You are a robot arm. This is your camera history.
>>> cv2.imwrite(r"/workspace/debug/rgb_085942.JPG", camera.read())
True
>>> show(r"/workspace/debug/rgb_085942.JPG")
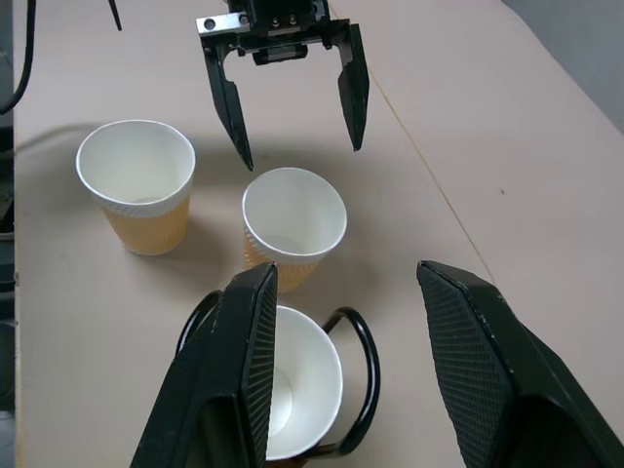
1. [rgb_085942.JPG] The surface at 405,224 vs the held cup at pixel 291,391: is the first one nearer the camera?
no
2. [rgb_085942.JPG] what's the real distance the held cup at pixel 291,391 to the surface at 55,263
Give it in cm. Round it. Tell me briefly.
Roughly 20 cm.
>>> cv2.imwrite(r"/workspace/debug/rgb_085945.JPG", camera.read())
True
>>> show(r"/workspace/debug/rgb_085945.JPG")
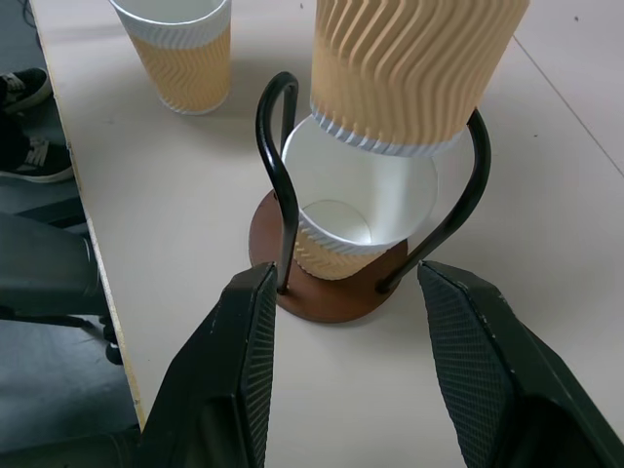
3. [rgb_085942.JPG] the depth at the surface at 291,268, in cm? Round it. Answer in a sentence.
I'd say 27 cm.
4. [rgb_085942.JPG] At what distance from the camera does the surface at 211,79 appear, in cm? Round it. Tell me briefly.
Roughly 23 cm.
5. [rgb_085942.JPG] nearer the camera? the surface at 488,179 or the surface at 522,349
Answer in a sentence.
The surface at 522,349 is the nearer one.
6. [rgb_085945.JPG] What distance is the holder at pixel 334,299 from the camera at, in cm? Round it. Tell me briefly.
24 cm.
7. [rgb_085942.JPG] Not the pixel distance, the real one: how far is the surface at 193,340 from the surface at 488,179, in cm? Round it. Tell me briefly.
Straight line: 47 cm.
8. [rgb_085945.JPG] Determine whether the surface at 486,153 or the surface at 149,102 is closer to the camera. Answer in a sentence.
The surface at 486,153 is closer.
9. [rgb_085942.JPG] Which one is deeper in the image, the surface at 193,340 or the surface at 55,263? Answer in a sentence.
The surface at 55,263 lies farther out.
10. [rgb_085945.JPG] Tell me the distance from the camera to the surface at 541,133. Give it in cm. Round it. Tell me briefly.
Looks like 33 cm.
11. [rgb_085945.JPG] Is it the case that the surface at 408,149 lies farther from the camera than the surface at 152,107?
no
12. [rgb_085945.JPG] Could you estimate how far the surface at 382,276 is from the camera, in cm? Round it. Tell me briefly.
Depth: 25 cm.
